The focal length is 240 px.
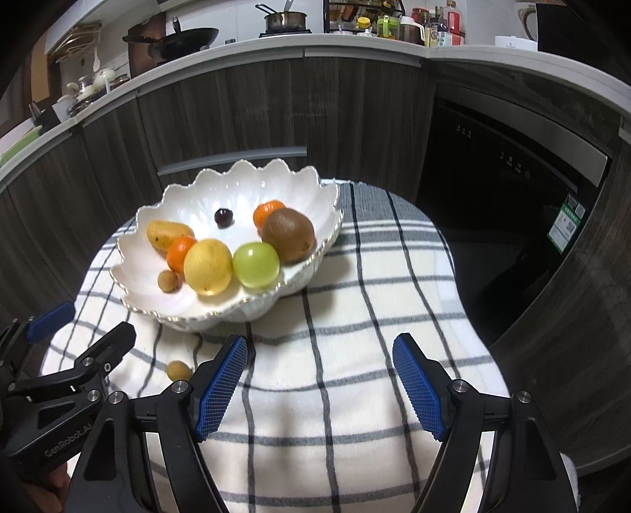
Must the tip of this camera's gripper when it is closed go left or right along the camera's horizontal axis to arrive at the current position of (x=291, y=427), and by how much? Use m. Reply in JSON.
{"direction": "left", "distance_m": 0.023}

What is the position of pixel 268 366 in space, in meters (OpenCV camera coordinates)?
(-0.045, 0.084, 0.201)

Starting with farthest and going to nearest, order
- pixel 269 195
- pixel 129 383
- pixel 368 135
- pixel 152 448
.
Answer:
pixel 368 135, pixel 269 195, pixel 129 383, pixel 152 448

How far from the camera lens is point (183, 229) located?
0.919 ft

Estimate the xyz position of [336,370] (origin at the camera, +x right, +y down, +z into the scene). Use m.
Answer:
(0.015, 0.085, 0.198)

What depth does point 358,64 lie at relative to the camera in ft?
1.679

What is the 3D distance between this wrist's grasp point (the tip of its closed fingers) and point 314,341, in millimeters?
93

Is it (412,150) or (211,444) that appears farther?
(412,150)

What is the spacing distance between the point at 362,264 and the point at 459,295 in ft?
0.407

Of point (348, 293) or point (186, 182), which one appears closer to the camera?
point (348, 293)

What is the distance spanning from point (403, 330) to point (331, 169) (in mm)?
697

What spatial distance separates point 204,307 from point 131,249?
134mm

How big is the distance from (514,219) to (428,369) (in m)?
0.438

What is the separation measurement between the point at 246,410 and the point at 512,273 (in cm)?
48.8

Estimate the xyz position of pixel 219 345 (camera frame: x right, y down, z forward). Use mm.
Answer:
(-96, 71, 213)

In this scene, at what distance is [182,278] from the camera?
262mm

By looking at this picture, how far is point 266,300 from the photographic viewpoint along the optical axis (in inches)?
7.11

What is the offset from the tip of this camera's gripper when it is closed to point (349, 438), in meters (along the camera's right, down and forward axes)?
(0.022, 0.093, 0.026)

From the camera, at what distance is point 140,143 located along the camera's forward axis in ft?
2.059

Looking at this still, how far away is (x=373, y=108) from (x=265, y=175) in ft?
1.711

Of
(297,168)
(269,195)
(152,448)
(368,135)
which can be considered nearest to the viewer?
(152,448)

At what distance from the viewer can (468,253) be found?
0.534 metres

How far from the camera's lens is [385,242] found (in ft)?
1.023

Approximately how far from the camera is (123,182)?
729 millimetres

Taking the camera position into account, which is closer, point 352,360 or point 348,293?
point 352,360

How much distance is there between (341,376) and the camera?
19.4cm

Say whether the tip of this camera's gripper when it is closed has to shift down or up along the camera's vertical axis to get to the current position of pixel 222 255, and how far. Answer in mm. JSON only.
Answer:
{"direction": "up", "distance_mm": 53}
